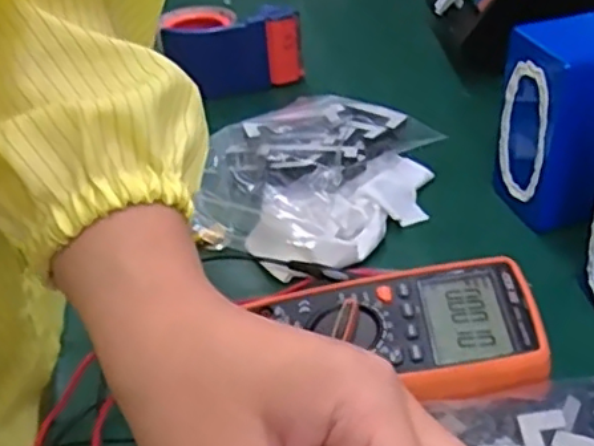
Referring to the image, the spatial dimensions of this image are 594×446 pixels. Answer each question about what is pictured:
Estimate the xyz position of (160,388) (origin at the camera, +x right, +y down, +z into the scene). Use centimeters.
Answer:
(-4.0, 4.9, 22.1)

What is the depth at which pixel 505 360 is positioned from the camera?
40.6cm

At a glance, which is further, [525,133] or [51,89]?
[525,133]

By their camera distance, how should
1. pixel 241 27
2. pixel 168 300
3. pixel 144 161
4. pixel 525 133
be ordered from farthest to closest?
pixel 241 27
pixel 525 133
pixel 144 161
pixel 168 300

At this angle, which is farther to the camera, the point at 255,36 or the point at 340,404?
the point at 255,36

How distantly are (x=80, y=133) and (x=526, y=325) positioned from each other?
0.920 feet

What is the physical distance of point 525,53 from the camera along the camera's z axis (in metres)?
0.523

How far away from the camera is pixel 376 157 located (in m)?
0.618

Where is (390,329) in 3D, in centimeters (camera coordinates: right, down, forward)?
(5.5, 6.4, 44.4)

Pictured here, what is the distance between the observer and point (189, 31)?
73.4cm

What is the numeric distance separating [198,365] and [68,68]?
0.130m

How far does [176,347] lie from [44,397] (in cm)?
31.0

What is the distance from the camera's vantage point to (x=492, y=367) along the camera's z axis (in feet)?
1.331

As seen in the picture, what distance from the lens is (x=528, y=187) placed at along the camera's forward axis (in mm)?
559

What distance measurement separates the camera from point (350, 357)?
22.0 cm

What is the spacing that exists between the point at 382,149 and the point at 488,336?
0.236m

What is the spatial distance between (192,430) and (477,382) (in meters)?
0.234

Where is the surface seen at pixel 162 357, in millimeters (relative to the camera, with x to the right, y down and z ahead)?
(-40, 40, 226)

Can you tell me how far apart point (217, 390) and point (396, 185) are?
1.302 feet

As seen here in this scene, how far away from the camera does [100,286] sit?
0.828 feet

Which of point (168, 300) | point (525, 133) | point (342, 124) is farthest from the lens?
point (342, 124)

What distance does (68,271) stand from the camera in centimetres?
26.2

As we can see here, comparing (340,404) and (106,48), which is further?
(106,48)
